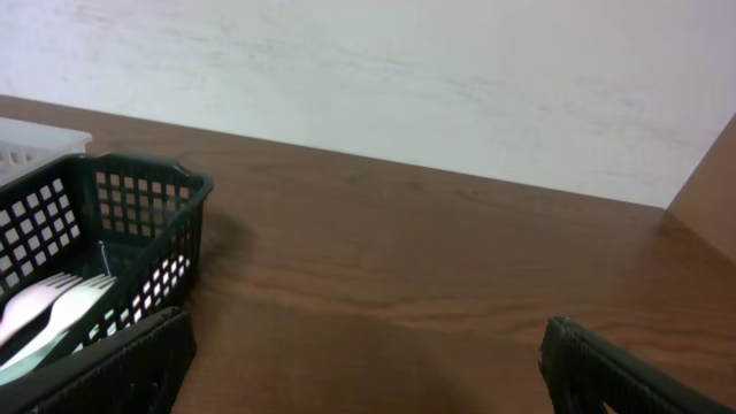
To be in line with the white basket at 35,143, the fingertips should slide 29.4 cm to the left.
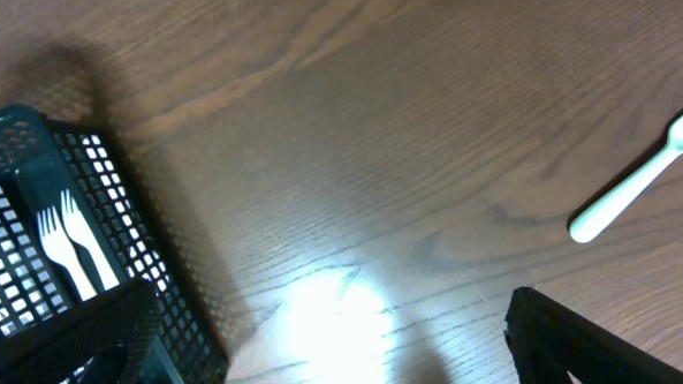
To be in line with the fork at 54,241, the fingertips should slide 25.3 cm to the left.
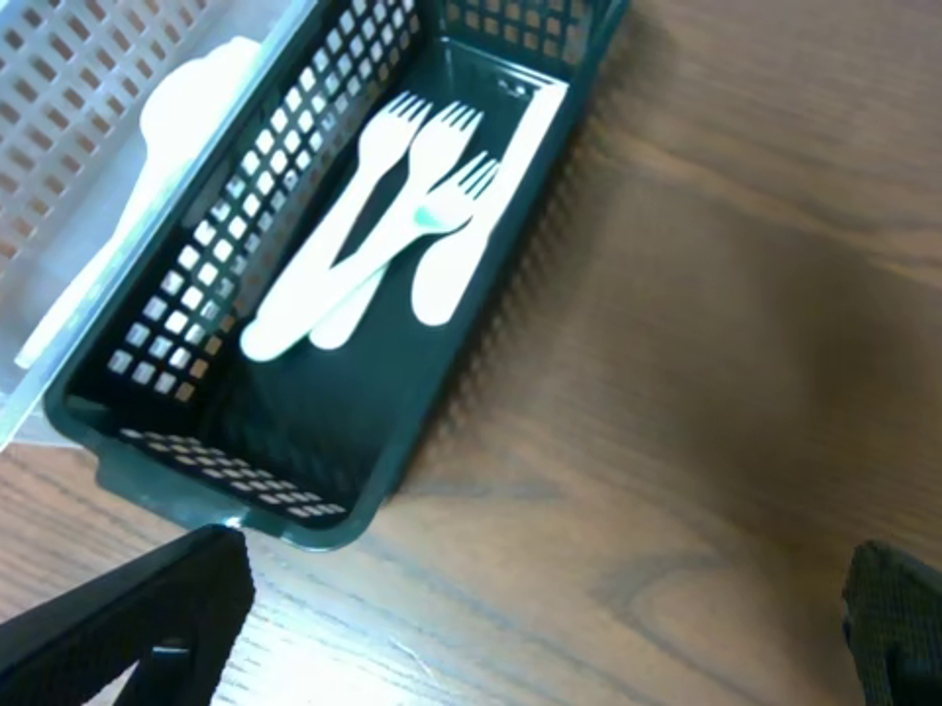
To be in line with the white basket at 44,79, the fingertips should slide 23.7 cm to the left.
